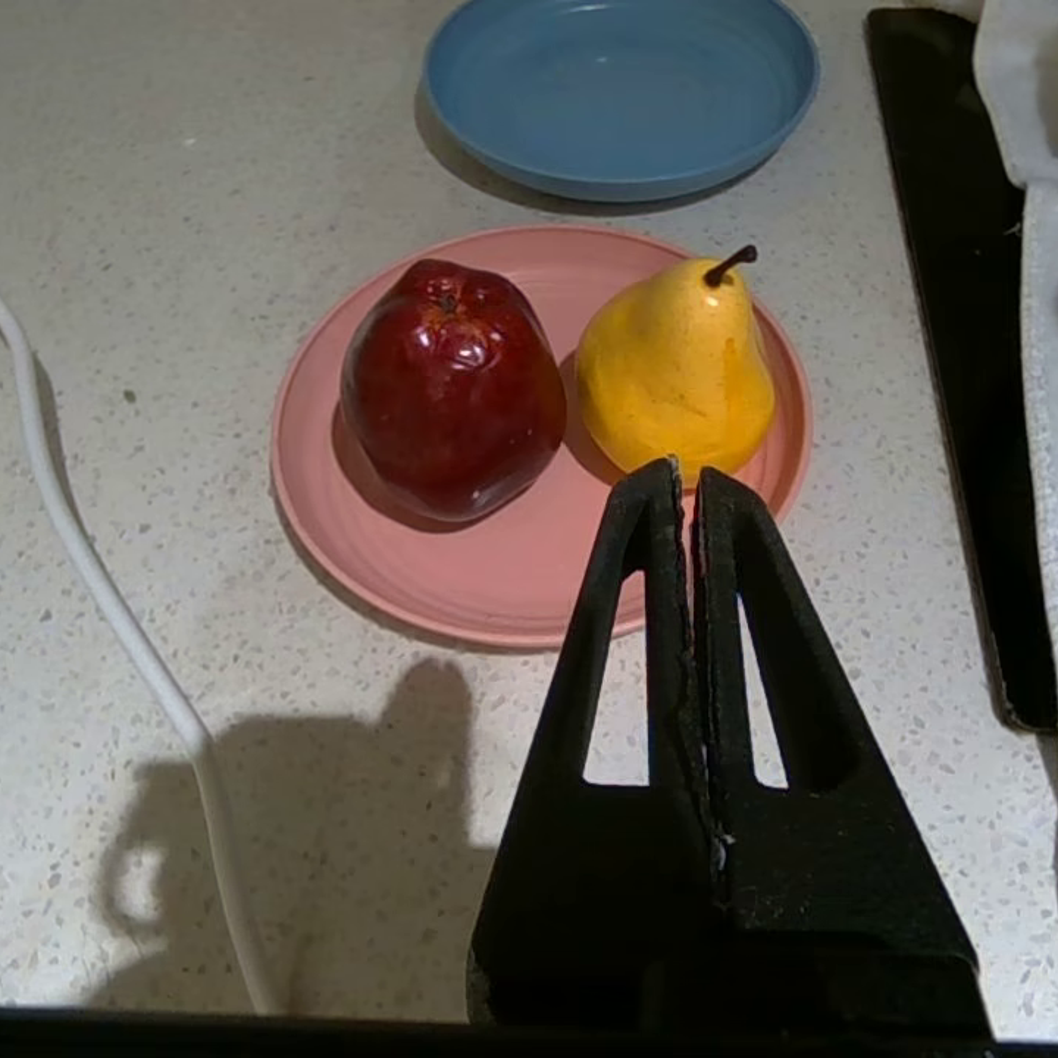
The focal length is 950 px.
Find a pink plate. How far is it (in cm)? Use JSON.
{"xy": [478, 582], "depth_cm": 30.2}
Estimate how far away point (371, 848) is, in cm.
26.2
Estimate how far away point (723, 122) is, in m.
0.439
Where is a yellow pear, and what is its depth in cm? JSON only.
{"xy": [667, 362], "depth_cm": 27.9}
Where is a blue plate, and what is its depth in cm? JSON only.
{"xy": [620, 100], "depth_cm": 45.2}
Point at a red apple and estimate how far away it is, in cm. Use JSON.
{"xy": [451, 398], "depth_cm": 26.3}
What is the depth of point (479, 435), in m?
0.271
